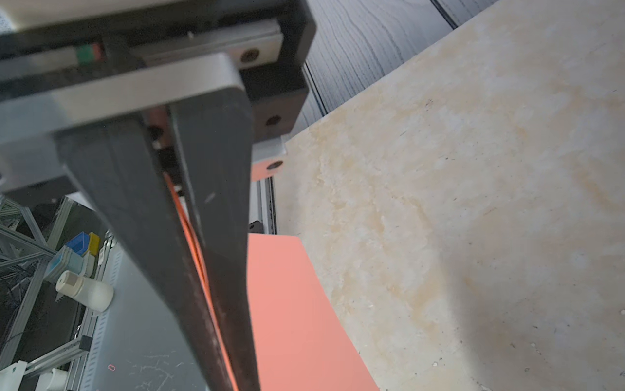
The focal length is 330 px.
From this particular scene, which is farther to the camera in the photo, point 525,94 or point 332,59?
point 332,59

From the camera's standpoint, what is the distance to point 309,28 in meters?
0.097

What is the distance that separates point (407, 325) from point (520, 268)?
0.114 metres

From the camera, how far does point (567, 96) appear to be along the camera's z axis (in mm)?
416

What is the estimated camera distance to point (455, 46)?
542mm

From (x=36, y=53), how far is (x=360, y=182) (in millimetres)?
447

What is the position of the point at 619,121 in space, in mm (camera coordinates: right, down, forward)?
(283, -61, 377)

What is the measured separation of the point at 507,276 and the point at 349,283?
159mm

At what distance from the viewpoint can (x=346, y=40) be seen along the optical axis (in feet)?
1.838

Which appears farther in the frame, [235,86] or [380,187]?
[380,187]

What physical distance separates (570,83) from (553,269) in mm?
205

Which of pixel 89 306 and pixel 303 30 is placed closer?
pixel 303 30

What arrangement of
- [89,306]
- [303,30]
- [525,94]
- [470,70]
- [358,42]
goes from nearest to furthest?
1. [303,30]
2. [525,94]
3. [470,70]
4. [358,42]
5. [89,306]

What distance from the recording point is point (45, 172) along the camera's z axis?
0.244 feet

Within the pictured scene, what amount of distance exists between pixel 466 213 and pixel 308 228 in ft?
0.666

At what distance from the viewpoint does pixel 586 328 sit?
299 millimetres

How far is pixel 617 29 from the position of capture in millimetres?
431

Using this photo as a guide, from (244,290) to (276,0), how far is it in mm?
71

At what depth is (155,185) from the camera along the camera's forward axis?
2.78 inches

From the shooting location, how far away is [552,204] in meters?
0.363

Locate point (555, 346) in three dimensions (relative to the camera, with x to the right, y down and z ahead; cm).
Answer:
(19.7, 11.8, 29.9)

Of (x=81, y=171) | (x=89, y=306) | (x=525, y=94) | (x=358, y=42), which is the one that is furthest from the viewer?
(x=89, y=306)

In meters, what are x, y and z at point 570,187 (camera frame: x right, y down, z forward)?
(0.239, -0.004, 0.364)
